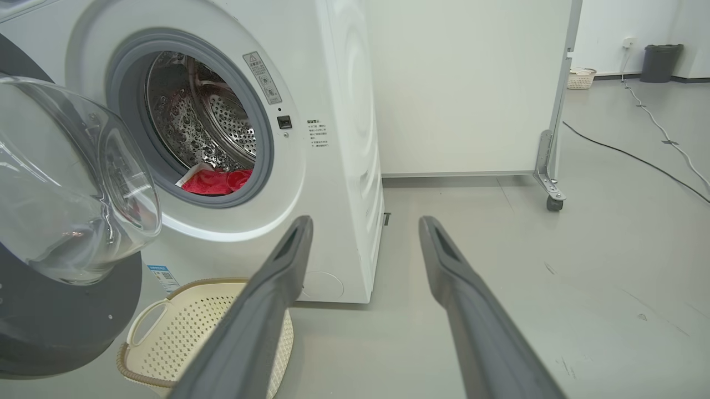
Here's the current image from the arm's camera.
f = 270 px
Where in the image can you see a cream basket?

(155, 332)

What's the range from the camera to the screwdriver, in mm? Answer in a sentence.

I can't tell, because I don't see any screwdriver.

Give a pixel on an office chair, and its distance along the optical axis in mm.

I don't see any office chair in this image.

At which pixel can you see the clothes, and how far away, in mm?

(216, 179), 583mm

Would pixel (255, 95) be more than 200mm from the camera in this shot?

Yes.

